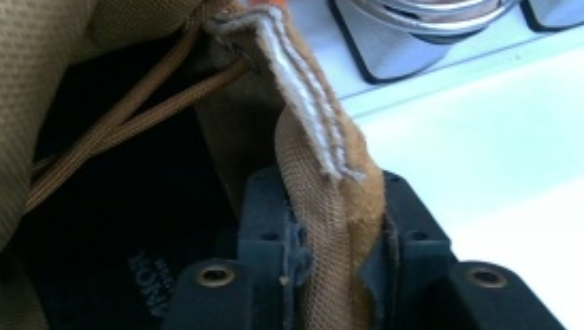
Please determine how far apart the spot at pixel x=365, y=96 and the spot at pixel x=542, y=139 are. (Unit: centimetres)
11.1
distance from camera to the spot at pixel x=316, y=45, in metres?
0.231
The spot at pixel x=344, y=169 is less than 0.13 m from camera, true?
yes
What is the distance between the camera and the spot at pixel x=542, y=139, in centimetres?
26.2
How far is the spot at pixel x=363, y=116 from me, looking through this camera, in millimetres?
237
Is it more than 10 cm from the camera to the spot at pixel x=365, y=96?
yes
